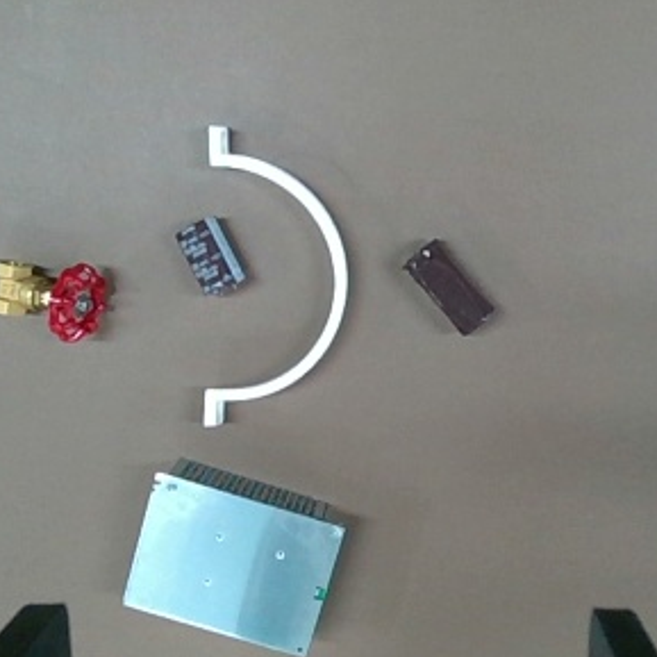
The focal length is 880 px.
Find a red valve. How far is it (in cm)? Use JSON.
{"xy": [76, 301], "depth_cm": 56.5}
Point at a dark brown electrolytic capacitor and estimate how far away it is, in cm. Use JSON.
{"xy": [430, 267], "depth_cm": 57.8}
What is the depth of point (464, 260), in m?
0.59
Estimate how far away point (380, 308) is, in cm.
59.7
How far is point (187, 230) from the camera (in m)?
0.57
